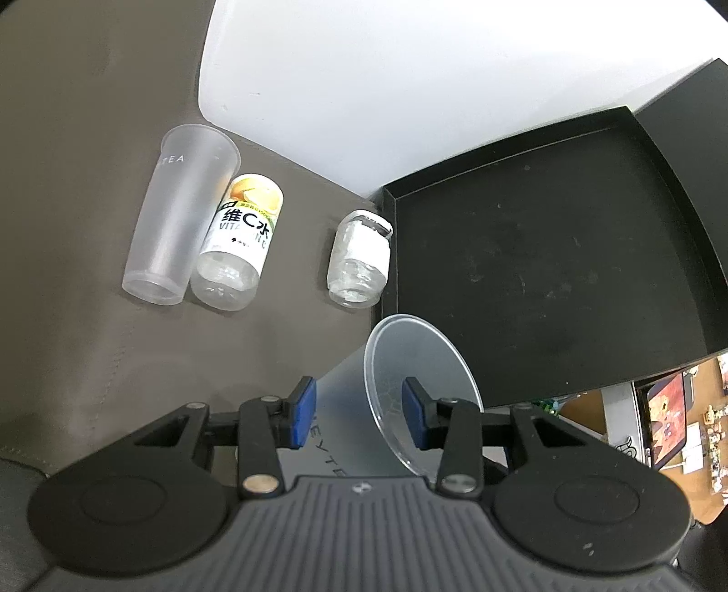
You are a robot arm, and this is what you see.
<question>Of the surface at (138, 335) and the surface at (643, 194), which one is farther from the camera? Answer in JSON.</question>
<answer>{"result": "surface at (643, 194)"}</answer>
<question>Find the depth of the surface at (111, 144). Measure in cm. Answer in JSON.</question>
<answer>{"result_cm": 18.6}</answer>
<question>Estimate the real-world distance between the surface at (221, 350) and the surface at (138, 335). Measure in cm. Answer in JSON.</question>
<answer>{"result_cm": 7.6}</answer>
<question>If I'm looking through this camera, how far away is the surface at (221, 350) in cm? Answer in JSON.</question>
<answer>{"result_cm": 27.7}</answer>
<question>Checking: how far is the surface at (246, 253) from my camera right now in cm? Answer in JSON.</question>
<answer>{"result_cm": 27.0}</answer>
